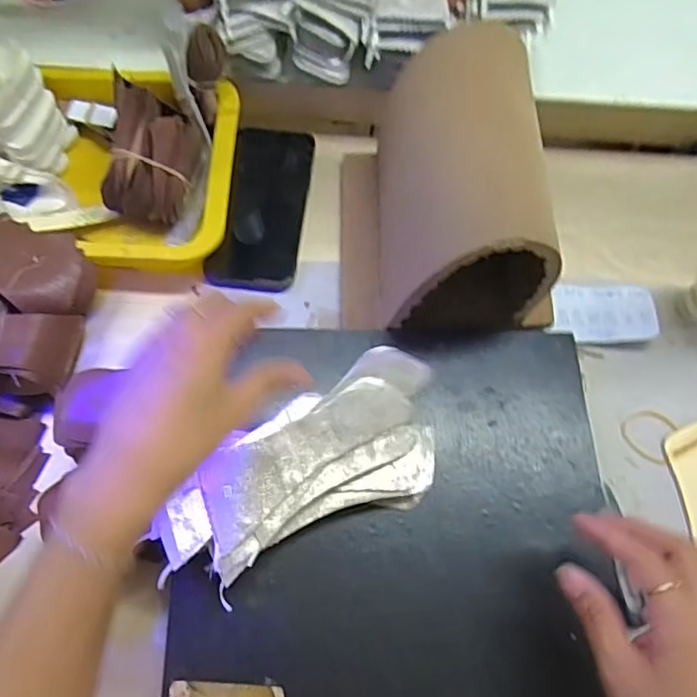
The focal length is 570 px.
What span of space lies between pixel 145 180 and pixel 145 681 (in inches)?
15.33

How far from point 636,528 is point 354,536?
16.8cm

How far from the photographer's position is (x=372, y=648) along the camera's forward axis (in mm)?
379

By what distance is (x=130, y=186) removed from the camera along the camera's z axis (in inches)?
18.75

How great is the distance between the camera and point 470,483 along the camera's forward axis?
1.408 feet

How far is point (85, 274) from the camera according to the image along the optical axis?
456mm

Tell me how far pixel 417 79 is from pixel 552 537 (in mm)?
359

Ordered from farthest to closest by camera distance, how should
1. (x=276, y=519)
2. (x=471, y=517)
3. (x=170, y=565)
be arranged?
(x=471, y=517) → (x=276, y=519) → (x=170, y=565)

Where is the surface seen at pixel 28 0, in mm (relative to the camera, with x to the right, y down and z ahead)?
(-317, -336, 575)

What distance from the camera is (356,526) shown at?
0.403m

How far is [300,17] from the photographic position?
520 millimetres

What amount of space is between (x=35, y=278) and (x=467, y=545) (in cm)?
38.4

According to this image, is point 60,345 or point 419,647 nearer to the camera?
point 419,647

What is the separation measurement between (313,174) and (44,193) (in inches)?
9.48

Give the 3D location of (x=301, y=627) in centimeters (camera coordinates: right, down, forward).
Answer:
(-3.2, 19.4, 37.3)

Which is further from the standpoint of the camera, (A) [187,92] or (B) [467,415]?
(A) [187,92]

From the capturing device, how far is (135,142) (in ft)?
1.563

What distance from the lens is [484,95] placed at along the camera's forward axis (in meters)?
0.466

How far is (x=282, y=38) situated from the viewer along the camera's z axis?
21.63 inches

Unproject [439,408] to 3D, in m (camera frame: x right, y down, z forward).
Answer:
(0.065, 0.050, 0.452)

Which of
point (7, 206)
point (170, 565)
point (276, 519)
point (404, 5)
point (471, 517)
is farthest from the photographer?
point (404, 5)

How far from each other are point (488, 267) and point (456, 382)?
0.103m

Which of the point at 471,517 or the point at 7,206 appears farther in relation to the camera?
the point at 7,206
